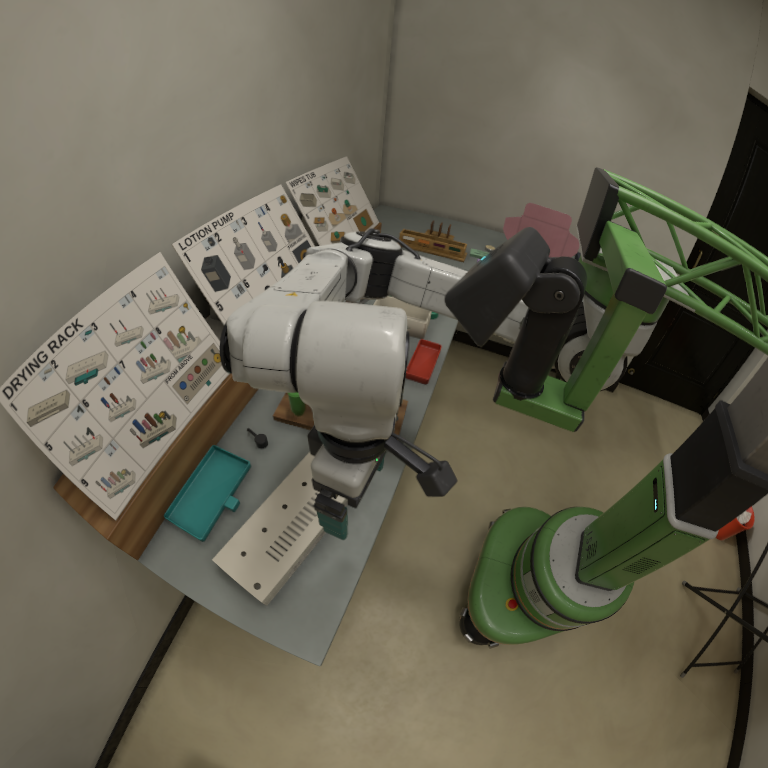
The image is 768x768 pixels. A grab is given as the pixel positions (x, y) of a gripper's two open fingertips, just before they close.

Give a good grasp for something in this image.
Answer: [[255, 455], [269, 431]]

